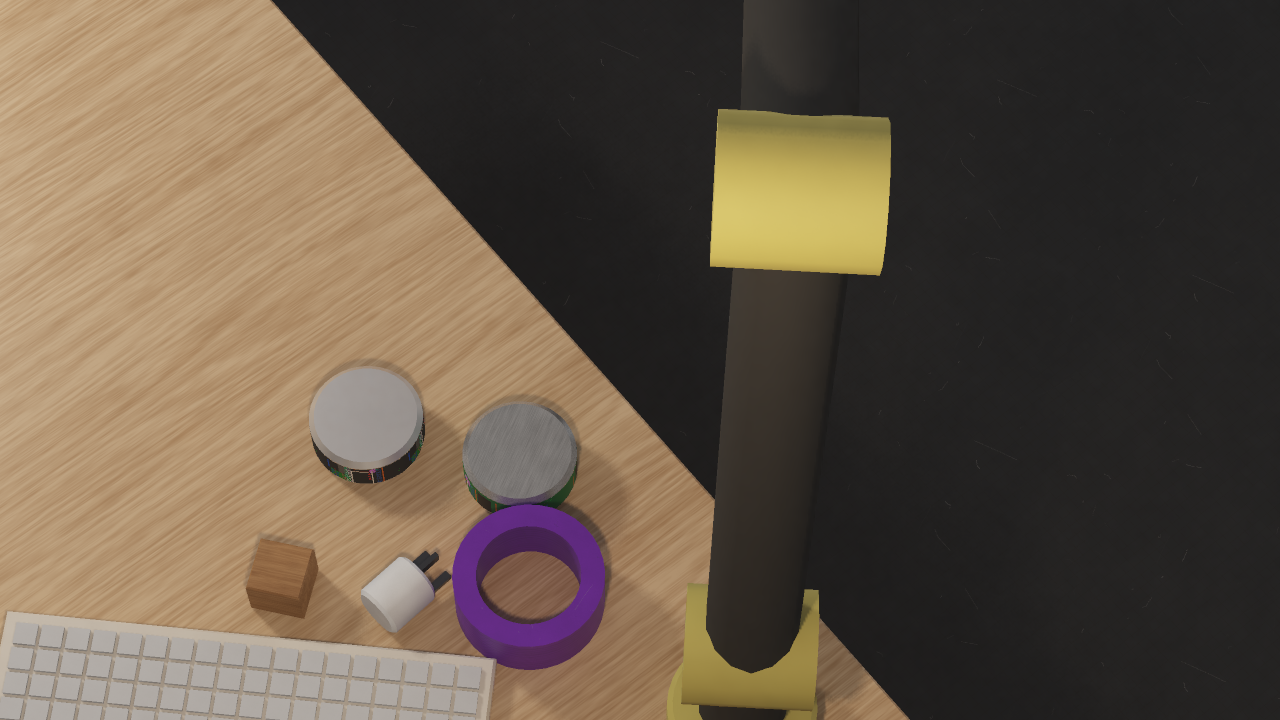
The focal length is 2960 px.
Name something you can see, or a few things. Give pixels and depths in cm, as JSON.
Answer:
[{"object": "block", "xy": [282, 578], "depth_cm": 213.7}, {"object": "plug", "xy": [402, 591], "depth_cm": 213.4}]

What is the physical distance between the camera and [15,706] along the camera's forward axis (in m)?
2.117

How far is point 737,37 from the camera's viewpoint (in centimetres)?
330.4

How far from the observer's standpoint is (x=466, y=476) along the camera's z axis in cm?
219.1

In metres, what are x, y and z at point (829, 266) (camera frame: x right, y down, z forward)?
(0.098, -0.048, 1.526)

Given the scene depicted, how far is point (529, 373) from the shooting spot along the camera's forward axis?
2.256 metres

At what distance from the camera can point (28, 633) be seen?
7.025 feet

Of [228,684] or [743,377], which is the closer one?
[743,377]

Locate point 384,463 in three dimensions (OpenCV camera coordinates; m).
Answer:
(-0.189, 0.076, 2.186)

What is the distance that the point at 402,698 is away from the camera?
6.963ft

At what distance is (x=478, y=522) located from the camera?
7.052ft

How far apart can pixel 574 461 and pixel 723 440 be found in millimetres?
458

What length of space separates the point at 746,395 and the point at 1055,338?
152.2 centimetres

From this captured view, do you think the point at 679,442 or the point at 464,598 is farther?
the point at 679,442

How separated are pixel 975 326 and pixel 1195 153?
330 millimetres

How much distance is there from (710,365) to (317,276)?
0.897 m

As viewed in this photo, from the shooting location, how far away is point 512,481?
7.146 ft

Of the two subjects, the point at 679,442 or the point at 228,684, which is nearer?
the point at 228,684
